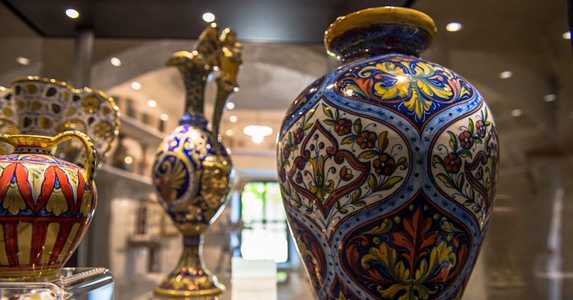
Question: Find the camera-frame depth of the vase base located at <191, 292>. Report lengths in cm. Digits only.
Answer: 95.3

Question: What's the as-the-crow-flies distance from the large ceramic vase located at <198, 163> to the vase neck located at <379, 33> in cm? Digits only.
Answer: 41.3

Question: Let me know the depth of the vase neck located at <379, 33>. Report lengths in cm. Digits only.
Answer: 73.1

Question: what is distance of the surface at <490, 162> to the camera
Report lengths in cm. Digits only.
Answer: 67.1

